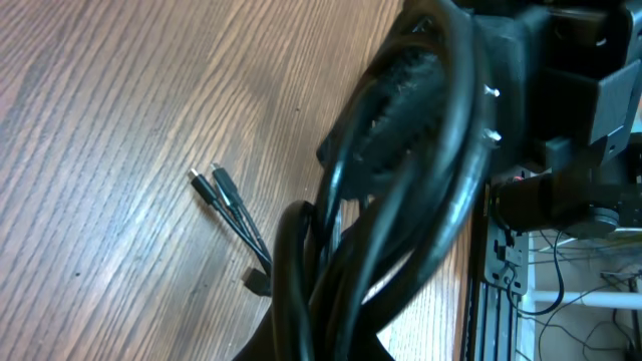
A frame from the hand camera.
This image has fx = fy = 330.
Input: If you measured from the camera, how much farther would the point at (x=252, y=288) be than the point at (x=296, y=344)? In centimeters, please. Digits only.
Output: 23.4
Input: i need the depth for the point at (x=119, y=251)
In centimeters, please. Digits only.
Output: 26.2
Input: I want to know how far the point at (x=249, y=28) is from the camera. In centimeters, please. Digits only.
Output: 36.4
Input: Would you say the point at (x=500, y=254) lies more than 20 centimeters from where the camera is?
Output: yes
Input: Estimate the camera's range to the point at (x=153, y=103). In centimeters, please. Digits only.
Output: 30.2
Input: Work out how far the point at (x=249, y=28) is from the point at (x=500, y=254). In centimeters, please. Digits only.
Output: 39.3
